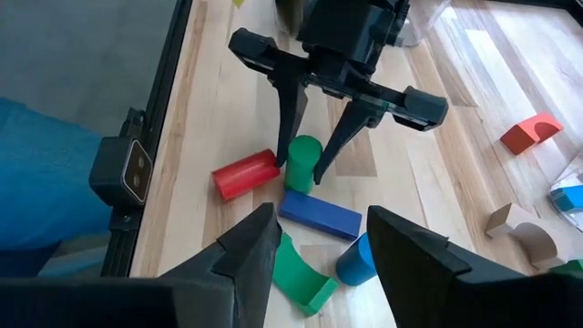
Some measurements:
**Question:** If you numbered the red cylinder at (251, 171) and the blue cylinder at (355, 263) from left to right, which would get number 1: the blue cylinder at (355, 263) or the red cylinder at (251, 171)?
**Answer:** the red cylinder

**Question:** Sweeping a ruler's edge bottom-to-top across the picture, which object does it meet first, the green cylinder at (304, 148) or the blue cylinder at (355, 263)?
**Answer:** the blue cylinder

